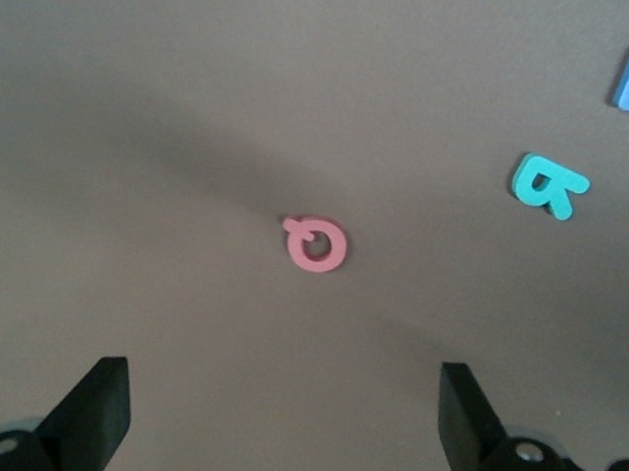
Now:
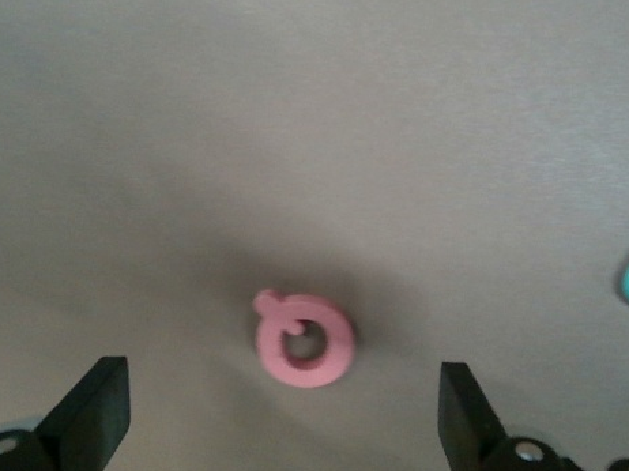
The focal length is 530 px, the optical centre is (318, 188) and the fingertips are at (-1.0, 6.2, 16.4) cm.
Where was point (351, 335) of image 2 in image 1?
[346, 238]
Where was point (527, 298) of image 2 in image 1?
[453, 202]
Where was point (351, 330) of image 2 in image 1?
[345, 235]
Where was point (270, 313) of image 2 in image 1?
[293, 230]
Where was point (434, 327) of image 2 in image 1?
[398, 227]
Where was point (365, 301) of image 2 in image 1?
[352, 216]
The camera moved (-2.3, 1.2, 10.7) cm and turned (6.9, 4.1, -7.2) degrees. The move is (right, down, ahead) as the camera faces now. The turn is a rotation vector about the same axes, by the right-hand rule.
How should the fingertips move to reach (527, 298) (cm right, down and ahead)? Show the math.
Same point in image 1: (453, 202)
Lens distortion: small
With the camera's turn undone = (453, 202) rotated by (-6.9, -4.1, 7.2) degrees = (408, 280)
Shift in x = 408 - 527 = -119 px
Pixels from centre = 408 - 318 = 90 px
Depth = (focal length * move right - pixels from centre * move ahead) / shift = (530 * (-2.3) - 90 * 10.7) / (-119) = (-1219 - 963) / (-119) = -2182 / (-119) = 18.3 cm
Right of the camera = (x - centre x) * depth / focal length = (527 - 318) * 18.3 / 530 = 7.2 cm
Down from the camera = (y - centre y) * depth / focal length = (298 - 188) * 18.3 / 530 = 3.8 cm
Offset = (right, down, depth) - fingertips = (7.2, 3.8, 18.3) - (-1.0, 6.2, 16.4) = (8.2, -2.4, 1.9) cm
Between the fingers? no
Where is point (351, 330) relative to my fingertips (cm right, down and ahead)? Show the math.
Same point in image 1: (345, 235)
Lens distortion: small
With the camera's turn undone = (345, 235) rotated by (-6.9, -4.1, 7.2) degrees = (297, 301)
Shift in x = 297 - 351 = -54 px
Pixels from centre = 297 - 318 = -21 px
Depth = (focal length * move right - pixels from centre * move ahead) / shift = (530 * (-2.3) - (-21) * 10.7) / (-54) = (-1219 - (-224.7)) / (-54) = -994.3 / (-54) = 18.4 cm
Right of the camera = (x - centre x) * depth / focal length = (351 - 318) * 18.4 / 530 = 1.1 cm
Down from the camera = (y - centre y) * depth / focal length = (330 - 188) * 18.4 / 530 = 4.9 cm
Offset = (right, down, depth) - fingertips = (1.1, 4.9, 18.4) - (-1.0, 6.2, 16.4) = (2.1, -1.3, 2.0) cm
Between the fingers? no
